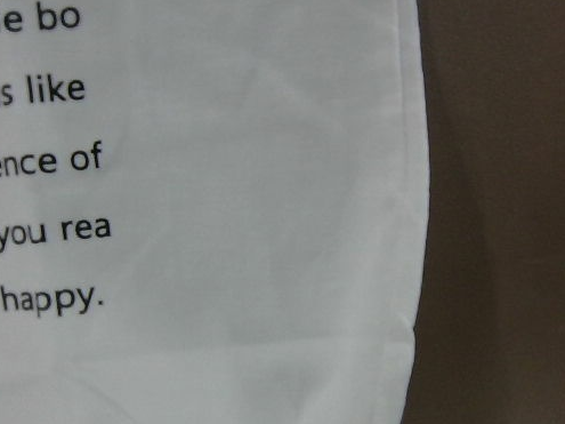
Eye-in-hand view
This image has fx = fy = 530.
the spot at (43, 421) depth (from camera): 189 millimetres
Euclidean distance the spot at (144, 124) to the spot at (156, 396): 92 millimetres
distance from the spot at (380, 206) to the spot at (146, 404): 105 millimetres
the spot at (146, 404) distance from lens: 184 millimetres
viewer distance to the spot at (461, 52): 164 millimetres
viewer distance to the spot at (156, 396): 184 millimetres
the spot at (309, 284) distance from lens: 174 millimetres
